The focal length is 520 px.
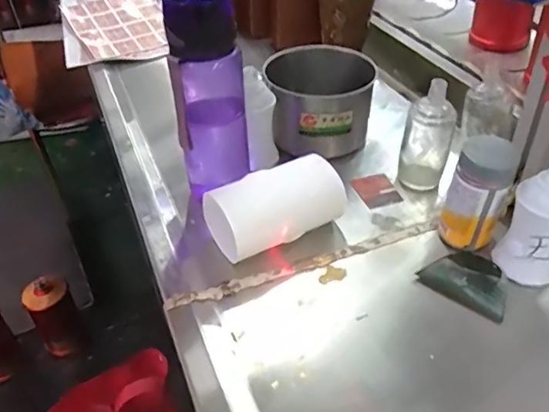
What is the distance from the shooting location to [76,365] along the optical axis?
3.682 ft

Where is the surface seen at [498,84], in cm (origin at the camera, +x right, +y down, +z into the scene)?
(24.7, -13.4, 57.8)

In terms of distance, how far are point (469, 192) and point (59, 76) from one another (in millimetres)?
1102

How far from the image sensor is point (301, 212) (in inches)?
20.55

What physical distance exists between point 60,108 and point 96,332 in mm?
617

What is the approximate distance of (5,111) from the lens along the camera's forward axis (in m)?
1.167

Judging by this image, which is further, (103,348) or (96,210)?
(96,210)

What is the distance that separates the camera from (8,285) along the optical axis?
1.353 metres

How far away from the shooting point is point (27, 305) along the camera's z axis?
103.5 cm

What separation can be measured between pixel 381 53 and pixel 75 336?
882 millimetres

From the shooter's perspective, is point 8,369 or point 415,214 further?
point 8,369

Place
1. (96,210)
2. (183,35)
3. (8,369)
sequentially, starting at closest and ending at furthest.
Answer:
(183,35) → (8,369) → (96,210)

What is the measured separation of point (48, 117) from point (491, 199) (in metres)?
1.253

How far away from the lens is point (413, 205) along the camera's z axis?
60.3 cm

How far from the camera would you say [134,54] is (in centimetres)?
89.1

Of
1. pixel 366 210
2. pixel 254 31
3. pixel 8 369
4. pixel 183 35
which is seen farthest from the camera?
pixel 8 369

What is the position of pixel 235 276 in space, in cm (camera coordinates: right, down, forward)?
(-3.8, 6.9, 51.1)

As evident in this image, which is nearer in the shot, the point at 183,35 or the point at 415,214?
the point at 183,35

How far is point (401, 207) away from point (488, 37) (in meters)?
0.433

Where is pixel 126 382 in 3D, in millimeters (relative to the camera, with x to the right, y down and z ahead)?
(-218, 259, 769)

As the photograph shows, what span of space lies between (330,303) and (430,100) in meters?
0.242

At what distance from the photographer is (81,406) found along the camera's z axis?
2.467 feet

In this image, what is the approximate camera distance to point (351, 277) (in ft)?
1.666
